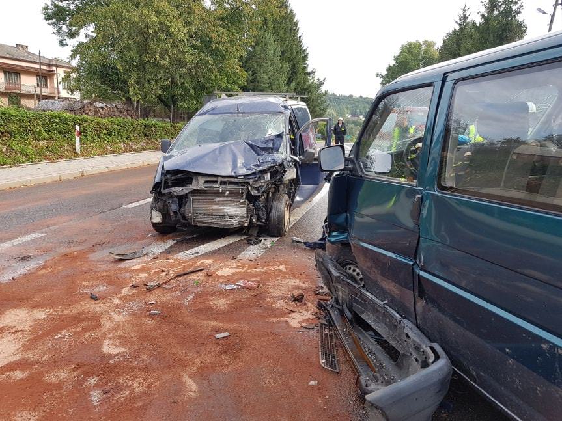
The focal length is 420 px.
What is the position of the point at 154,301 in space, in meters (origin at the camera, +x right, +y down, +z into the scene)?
(-1.30, 0.94, 4.29)

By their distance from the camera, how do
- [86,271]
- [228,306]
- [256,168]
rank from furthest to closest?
1. [256,168]
2. [86,271]
3. [228,306]

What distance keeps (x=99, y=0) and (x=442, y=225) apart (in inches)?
1351

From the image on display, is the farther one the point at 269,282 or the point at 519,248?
the point at 269,282

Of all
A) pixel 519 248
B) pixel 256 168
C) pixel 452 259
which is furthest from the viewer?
pixel 256 168

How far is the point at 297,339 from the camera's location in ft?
11.6

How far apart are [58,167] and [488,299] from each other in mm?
15351

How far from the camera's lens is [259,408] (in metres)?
2.66

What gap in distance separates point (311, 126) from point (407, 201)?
6900 mm

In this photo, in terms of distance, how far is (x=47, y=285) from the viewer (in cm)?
470

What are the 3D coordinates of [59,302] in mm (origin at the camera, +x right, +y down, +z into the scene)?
(-2258, 943, 4246)

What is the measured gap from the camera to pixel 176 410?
8.65 feet

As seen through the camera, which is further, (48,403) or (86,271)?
(86,271)

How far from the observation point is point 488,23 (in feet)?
106

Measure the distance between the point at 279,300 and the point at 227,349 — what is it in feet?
3.51

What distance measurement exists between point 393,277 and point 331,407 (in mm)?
937

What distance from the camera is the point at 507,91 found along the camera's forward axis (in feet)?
6.88

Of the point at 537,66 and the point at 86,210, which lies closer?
the point at 537,66

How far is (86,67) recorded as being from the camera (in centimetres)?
2459

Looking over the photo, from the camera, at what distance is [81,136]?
18.2 meters

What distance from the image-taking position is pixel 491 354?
2023 mm

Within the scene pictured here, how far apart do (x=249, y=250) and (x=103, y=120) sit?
1624 cm

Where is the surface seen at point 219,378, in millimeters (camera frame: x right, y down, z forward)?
(-444, 1207, 2990)
